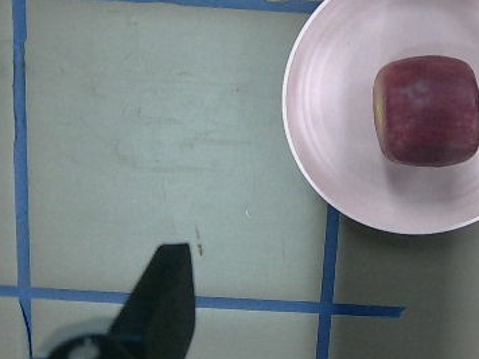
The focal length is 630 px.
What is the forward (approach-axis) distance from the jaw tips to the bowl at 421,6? 30.9 cm forward.
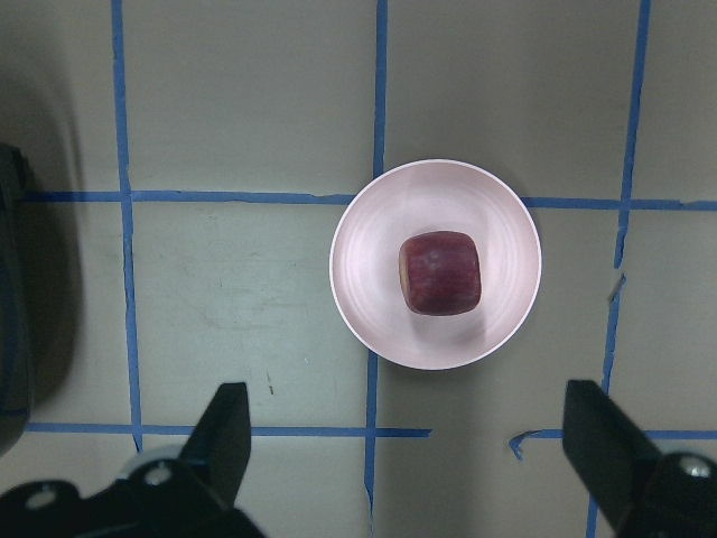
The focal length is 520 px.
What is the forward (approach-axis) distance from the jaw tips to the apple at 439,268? 27.2 cm forward.
